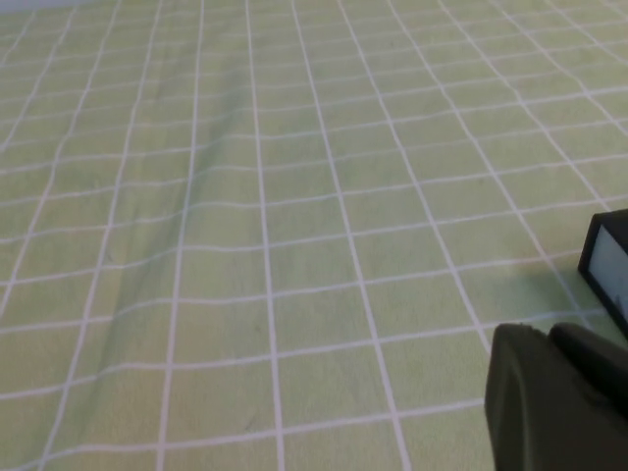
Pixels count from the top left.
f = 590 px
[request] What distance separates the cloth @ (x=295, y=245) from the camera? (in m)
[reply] 0.343 m
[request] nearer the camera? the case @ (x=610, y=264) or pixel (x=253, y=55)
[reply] the case @ (x=610, y=264)
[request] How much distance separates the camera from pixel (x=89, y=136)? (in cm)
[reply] 46.5 cm
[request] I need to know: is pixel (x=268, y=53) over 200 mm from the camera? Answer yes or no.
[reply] yes
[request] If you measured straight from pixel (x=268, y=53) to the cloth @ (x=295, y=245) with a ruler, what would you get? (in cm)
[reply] 27.6 cm
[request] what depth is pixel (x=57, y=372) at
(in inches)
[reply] 11.5 in
